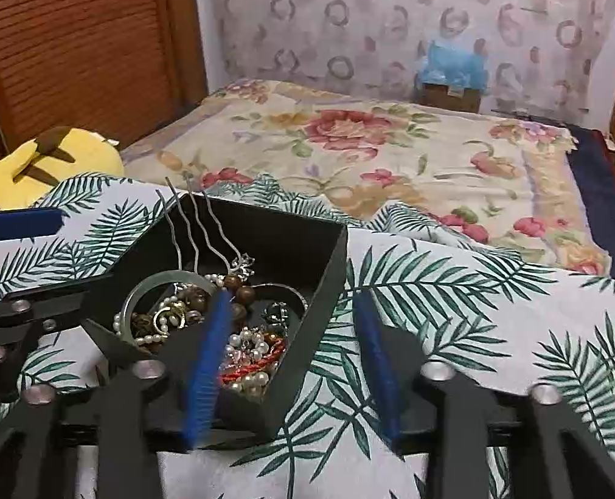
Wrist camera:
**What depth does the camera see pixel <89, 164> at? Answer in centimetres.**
Roughly 64.2 centimetres from the viewpoint.

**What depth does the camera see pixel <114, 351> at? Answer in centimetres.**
Roughly 19.4 centimetres from the viewpoint.

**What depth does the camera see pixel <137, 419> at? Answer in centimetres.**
Roughly 6.4 centimetres from the viewpoint.

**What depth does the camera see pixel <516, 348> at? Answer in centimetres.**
Roughly 21.7 centimetres from the viewpoint.

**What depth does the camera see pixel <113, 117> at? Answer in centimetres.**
Roughly 101.2 centimetres from the viewpoint.

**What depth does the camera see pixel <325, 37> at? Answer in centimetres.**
Roughly 182.7 centimetres from the viewpoint.

